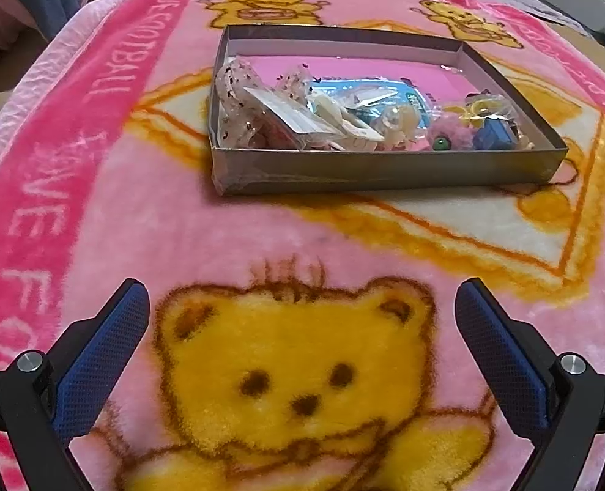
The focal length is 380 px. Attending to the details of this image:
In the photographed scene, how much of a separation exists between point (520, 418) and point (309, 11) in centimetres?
57.4

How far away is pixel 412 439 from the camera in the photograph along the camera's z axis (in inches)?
6.27

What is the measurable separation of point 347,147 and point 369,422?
18.3cm

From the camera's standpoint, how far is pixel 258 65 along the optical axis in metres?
0.367

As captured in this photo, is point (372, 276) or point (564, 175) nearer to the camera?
point (372, 276)

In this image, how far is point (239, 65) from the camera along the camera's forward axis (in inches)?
10.84

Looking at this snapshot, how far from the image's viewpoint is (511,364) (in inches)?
3.13

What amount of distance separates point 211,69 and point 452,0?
0.614 meters

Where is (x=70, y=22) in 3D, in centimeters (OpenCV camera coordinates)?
(-30.1, -27.0, 35.0)

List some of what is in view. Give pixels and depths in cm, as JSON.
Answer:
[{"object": "pink blanket", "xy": [239, 232], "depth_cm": 23.0}]

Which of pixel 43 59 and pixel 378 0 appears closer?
pixel 43 59

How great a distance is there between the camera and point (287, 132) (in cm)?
23.2

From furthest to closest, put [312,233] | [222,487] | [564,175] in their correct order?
[564,175] → [312,233] → [222,487]

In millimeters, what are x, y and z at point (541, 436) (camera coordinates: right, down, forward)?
(49, 43, 60)

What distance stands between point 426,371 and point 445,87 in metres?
0.329

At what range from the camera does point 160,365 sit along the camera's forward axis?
0.565 ft

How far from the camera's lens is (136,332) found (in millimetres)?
104

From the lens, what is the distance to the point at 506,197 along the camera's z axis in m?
0.277
